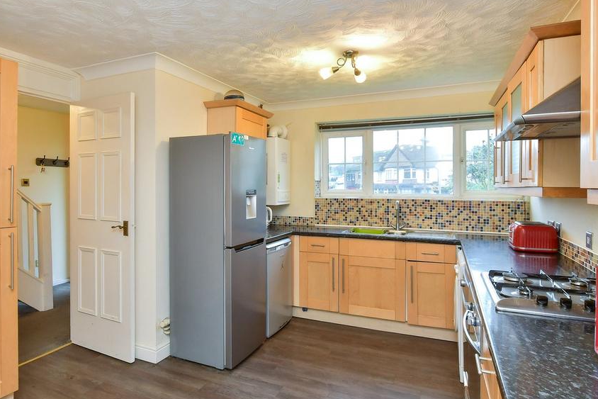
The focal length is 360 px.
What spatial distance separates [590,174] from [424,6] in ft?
4.60

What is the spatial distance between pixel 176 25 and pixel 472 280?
2262 mm

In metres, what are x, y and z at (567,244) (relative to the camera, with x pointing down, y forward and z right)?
(0.30, 2.58, 1.79)

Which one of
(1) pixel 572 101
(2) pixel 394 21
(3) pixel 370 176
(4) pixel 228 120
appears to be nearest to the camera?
(1) pixel 572 101

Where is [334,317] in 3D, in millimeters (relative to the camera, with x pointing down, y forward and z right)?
(1227, 3840, 355)

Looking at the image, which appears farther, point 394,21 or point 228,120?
point 228,120

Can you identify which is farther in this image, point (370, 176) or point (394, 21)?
point (370, 176)

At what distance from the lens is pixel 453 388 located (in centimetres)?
259

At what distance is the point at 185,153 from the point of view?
280 cm

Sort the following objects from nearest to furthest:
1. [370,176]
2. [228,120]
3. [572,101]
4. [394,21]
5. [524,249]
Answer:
[572,101]
[394,21]
[524,249]
[228,120]
[370,176]

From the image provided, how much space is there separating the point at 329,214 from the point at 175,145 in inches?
81.5

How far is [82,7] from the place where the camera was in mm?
1918

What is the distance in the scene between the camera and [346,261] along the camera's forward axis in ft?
12.1

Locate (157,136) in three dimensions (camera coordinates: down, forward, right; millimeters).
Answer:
(-498, 2782, -1118)

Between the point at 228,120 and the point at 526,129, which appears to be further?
the point at 228,120

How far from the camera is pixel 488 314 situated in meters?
1.47

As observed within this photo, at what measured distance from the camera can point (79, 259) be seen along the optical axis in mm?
3000

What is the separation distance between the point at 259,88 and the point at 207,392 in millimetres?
2764

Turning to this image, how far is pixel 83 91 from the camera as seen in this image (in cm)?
307

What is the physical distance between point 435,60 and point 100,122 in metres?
2.74

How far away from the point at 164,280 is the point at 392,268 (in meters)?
2.07

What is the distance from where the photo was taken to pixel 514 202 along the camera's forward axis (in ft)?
11.9

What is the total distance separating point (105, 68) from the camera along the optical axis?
290 cm
